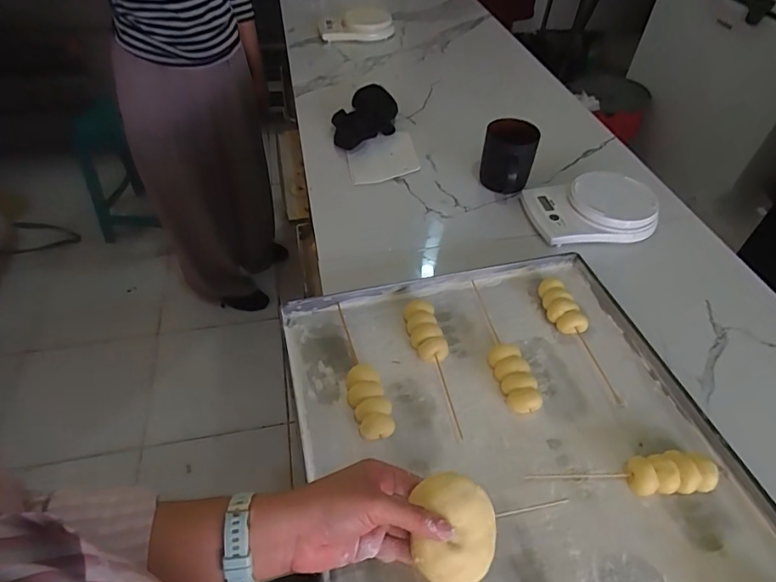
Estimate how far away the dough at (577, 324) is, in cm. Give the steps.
Opposite edges: (541, 280), (623, 403)
True size: about 17.5 cm
Size in the image = sqrt((623 - 541)^2 + (403 - 280)^2) = 148 px
Focal length: about 480 px
Distance = focal length * true size / size in the image = 480 * 17.5 / 148 = 56.8 cm
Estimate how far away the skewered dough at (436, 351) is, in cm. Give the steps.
Opposite edges: (409, 301), (463, 436)
True size: about 16.4 cm
Size in the image = sqrt((463 - 409)^2 + (436 - 301)^2) = 145 px
Distance = focal length * true size / size in the image = 480 * 16.4 / 145 = 54.3 cm
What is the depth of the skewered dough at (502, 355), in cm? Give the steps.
Opposite edges: (471, 282), (530, 412)
True size: about 16.8 cm
Size in the image = sqrt((530 - 471)^2 + (412 - 282)^2) = 143 px
Distance = focal length * true size / size in the image = 480 * 16.8 / 143 = 56.4 cm
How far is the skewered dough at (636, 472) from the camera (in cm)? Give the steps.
Opposite edges: (524, 478), (717, 467)
True size: about 18.3 cm
Size in the image = sqrt((717 - 524)^2 + (478 - 467)^2) = 193 px
Distance = focal length * true size / size in the image = 480 * 18.3 / 193 = 45.5 cm
